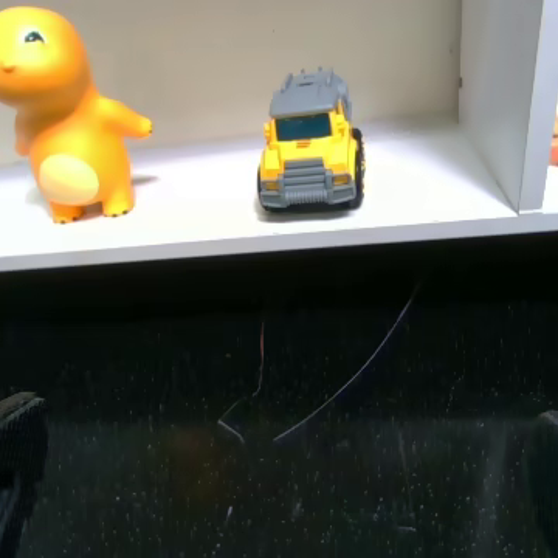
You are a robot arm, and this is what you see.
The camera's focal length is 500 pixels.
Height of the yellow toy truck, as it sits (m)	0.069
